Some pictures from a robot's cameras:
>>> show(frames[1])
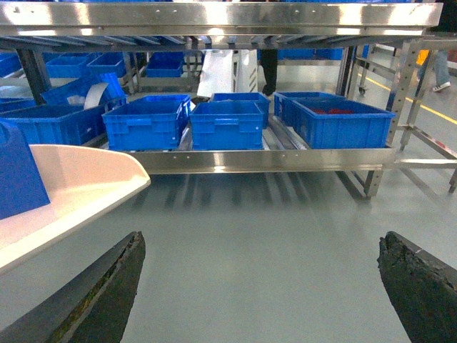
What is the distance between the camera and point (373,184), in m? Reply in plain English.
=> The z-distance from the camera to point (373,184) is 1.52 m.
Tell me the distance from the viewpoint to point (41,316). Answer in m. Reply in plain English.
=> The distance between the lens and point (41,316) is 0.06 m.
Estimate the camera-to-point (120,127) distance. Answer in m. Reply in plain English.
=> Along the camera's viewing axis, point (120,127) is 1.26 m out.
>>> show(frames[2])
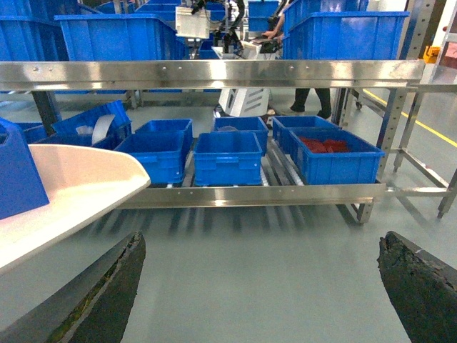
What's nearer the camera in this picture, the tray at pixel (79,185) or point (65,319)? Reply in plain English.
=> Of the tray at pixel (79,185) and point (65,319), the shallower in depth is point (65,319).
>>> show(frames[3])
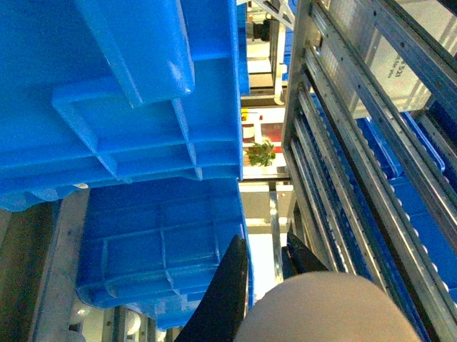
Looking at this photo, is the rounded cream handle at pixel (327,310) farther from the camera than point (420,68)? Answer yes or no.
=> no
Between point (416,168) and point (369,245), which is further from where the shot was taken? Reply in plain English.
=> From the camera's viewpoint, the farther of point (369,245) and point (416,168) is point (369,245).
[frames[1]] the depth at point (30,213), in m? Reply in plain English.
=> Point (30,213) lies at roughly 0.26 m from the camera.
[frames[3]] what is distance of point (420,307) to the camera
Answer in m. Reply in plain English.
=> The camera is separated from point (420,307) by 0.55 m.
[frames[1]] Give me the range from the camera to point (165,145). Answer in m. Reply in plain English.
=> The distance from the camera to point (165,145) is 1.32 m.
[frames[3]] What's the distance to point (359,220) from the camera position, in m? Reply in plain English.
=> In camera coordinates, point (359,220) has a depth of 0.81 m.
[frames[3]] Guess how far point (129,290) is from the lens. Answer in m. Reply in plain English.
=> The camera sees point (129,290) at a depth of 0.29 m.
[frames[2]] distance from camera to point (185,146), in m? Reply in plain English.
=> The estimated depth of point (185,146) from the camera is 1.63 m.
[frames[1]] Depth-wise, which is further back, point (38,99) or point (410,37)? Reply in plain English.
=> Depth comparison of point (38,99) and point (410,37): the farther is point (38,99).
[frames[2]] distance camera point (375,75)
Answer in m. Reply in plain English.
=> Point (375,75) sits 1.10 m from the camera.
